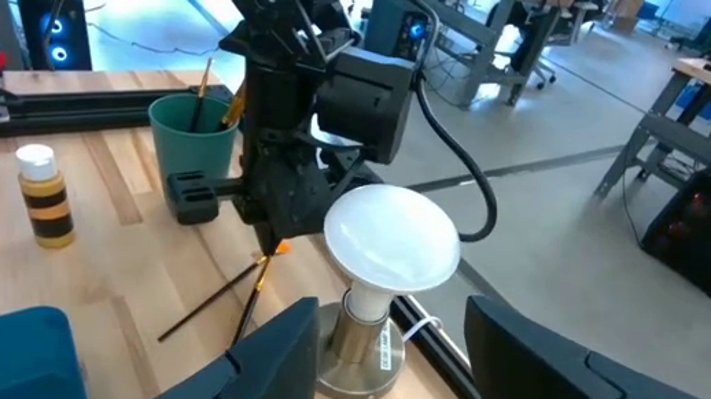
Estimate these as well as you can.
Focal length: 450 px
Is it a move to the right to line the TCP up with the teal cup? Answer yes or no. no
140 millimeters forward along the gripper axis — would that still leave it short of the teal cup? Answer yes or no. yes
